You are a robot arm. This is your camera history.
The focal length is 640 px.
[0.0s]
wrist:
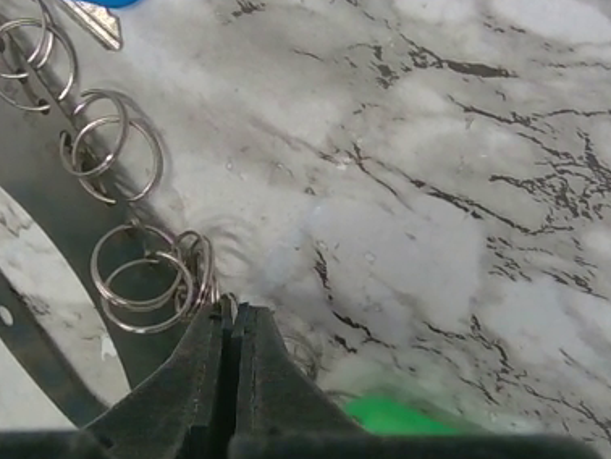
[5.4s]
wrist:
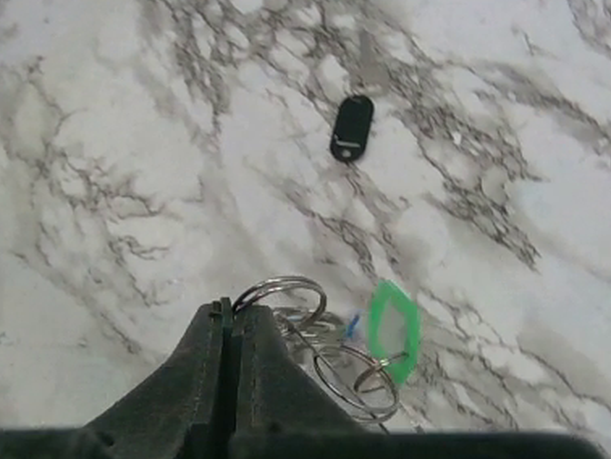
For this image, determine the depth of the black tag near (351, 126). 38.9 centimetres
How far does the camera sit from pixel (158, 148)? 38.7 centimetres
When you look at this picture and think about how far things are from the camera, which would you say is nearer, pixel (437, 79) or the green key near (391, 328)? the green key near (391, 328)
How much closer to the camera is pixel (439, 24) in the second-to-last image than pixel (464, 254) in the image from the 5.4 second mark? 22.9 centimetres
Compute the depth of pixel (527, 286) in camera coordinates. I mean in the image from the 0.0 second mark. 14.2 centimetres
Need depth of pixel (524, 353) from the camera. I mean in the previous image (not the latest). 14.8 centimetres
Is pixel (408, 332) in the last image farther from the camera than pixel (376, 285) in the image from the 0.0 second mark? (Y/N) Y
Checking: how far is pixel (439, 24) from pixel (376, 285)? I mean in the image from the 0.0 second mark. 6.1 centimetres
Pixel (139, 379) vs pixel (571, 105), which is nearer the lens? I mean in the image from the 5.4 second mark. pixel (139, 379)
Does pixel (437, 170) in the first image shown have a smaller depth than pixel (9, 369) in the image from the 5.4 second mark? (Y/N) Y
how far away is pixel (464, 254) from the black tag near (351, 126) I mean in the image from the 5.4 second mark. 10.2 centimetres
